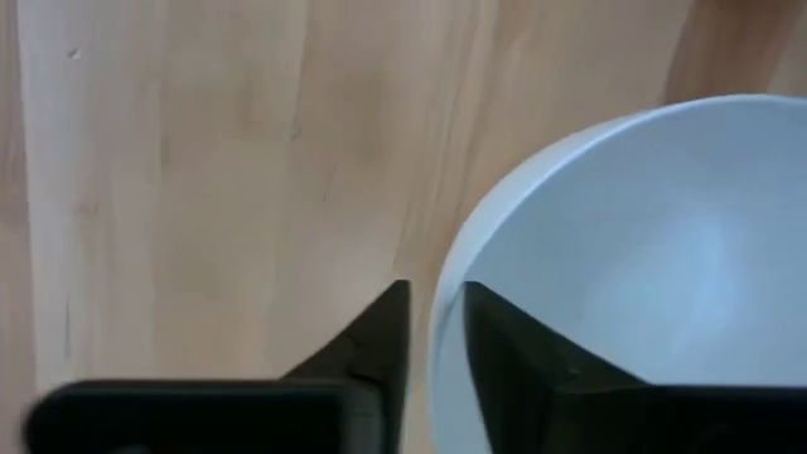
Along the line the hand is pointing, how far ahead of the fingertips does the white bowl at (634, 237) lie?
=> Approximately 0.038 meters.
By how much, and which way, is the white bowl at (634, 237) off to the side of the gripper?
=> I'd say 0.070 meters right.
